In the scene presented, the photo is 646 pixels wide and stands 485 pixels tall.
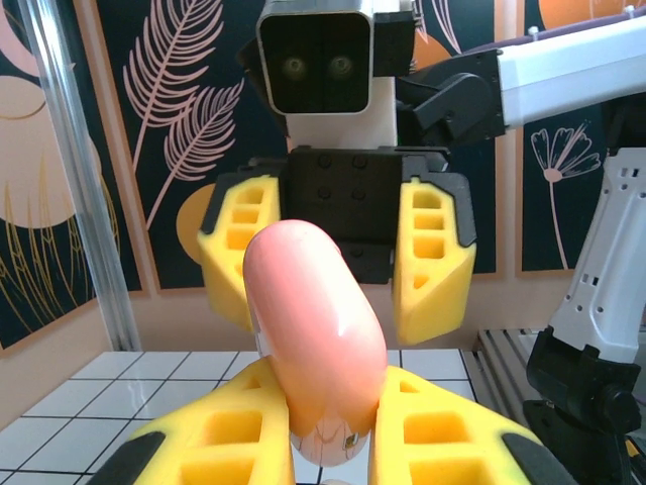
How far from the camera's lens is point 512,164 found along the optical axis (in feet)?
2.153

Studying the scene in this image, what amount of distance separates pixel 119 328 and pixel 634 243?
87.7 cm

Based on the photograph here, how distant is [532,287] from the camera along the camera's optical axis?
70.7 centimetres

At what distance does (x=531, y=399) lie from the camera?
546 mm

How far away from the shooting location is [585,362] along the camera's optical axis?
14.30 inches

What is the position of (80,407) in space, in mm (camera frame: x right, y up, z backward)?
(-386, -261, -633)

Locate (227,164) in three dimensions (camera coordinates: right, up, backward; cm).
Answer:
(-17.3, 14.9, -74.1)

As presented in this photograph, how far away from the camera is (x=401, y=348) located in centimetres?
73.7

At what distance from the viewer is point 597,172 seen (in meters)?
0.639

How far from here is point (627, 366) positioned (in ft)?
1.194

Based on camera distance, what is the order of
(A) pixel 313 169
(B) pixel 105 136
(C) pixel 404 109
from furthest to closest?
1. (B) pixel 105 136
2. (C) pixel 404 109
3. (A) pixel 313 169

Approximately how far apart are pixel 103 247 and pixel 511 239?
2.550ft

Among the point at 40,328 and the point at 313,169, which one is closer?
the point at 313,169

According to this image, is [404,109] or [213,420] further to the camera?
[404,109]

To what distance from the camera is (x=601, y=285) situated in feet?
1.195

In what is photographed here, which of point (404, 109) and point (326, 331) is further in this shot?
point (404, 109)

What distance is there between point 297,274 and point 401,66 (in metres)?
0.118

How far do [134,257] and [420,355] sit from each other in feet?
1.947

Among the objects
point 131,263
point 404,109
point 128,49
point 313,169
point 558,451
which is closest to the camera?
point 313,169

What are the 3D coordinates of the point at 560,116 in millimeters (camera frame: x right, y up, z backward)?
(379, 202, -625)

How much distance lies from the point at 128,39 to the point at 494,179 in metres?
0.685

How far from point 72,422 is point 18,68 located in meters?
0.588

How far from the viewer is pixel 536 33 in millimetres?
305
